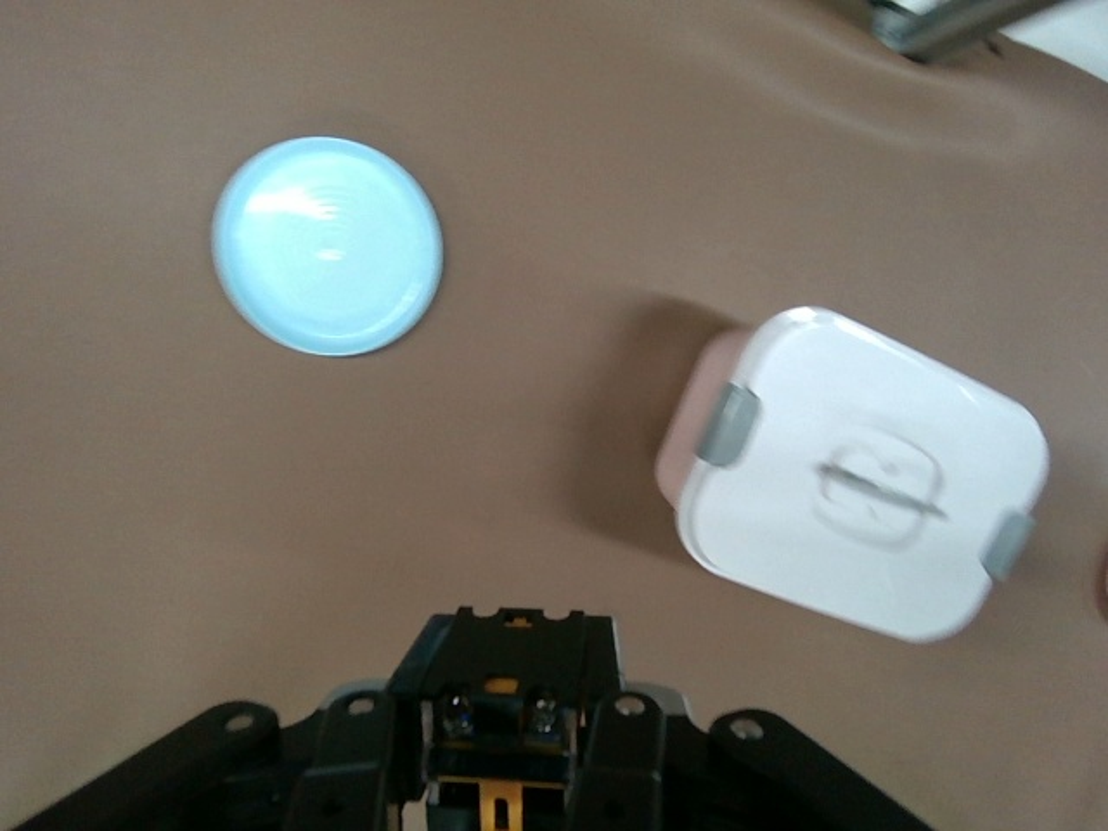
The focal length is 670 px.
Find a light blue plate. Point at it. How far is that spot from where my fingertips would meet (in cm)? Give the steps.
Where the fingertips would meet: at (517, 676), depth ~ 16.4 cm
Light blue plate: at (324, 229), depth ~ 59.2 cm
Forward = object depth - fingertip depth = 59.2 - 16.4 = 42.8 cm
Right of the fingertips ~ -19.8 cm
Down from the fingertips ~ -23.4 cm
Distance = sqrt(forward**2 + right**2 + down**2) = sqrt(42.8**2 + (-19.8)**2 + (-23.4)**2) = 52.6 cm
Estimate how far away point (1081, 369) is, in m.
0.789
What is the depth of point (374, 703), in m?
0.117
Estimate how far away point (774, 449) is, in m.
0.556
